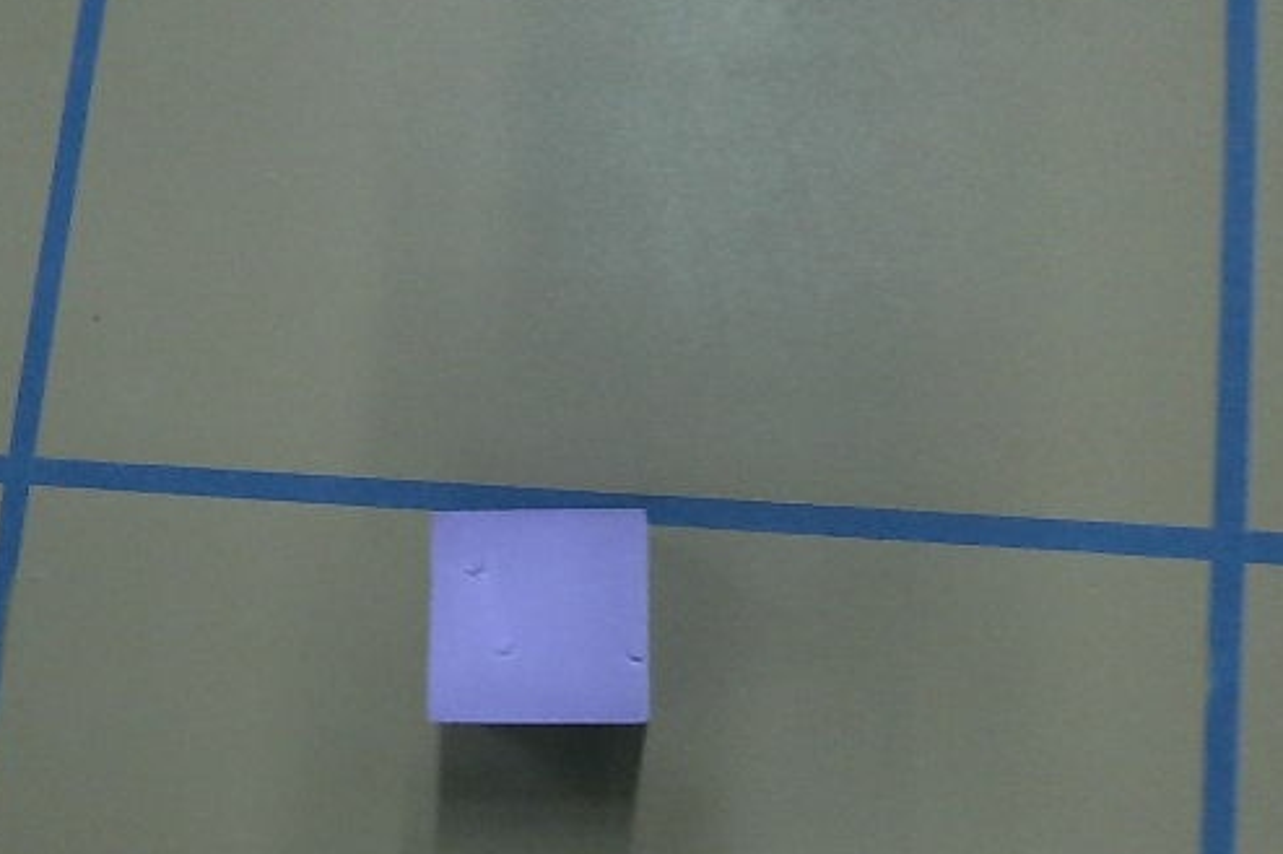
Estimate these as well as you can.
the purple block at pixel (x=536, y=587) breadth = 6 cm
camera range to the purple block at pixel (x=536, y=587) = 35 cm
